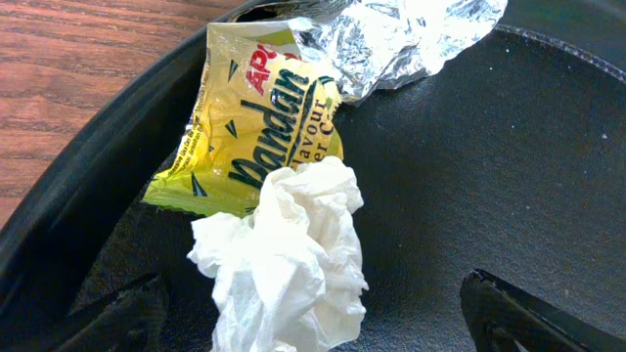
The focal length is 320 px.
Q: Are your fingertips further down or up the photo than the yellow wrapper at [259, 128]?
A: The fingertips are further down in the photo.
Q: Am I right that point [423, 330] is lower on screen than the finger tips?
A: Yes.
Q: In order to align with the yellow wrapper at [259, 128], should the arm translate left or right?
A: Pretty sure it's left.
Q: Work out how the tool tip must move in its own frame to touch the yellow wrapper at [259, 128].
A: The gripper should go 1.5 cm left, 4.5 cm up and 1.6 cm forward.
